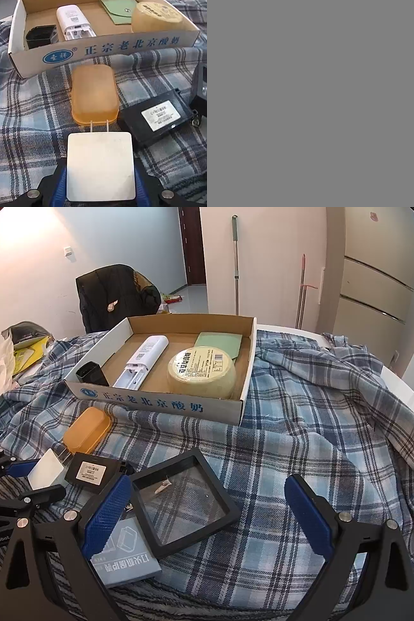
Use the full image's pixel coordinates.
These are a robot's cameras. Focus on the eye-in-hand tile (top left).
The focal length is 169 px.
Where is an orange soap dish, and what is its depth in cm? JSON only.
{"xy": [95, 95], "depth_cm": 13.9}
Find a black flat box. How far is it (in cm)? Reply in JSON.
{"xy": [158, 114], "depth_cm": 13.3}
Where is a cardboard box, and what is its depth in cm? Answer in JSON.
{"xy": [101, 48], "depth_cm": 16.6}
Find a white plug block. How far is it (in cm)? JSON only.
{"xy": [101, 166], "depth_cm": 10.6}
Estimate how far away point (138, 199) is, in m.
0.086
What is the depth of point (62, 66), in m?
0.166
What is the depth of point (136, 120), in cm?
13.0
